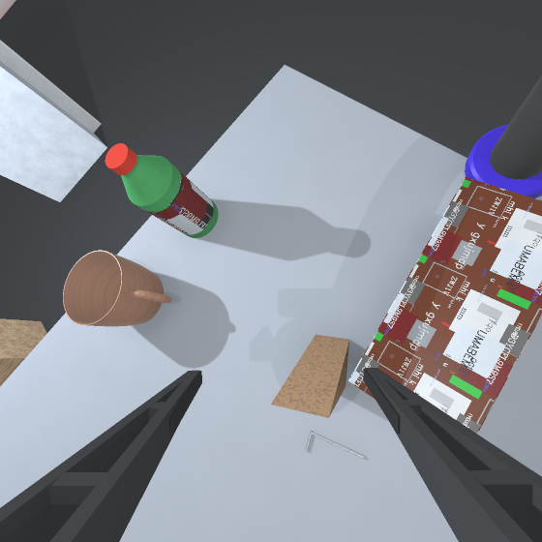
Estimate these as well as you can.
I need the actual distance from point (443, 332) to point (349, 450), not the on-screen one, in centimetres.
17.8
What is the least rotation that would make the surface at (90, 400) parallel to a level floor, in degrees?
0
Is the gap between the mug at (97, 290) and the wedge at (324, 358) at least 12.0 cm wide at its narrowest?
yes
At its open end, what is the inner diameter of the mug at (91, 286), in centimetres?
9.6
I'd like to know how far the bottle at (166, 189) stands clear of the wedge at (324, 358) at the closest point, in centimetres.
22.0
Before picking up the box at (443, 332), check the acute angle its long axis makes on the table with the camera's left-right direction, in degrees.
57
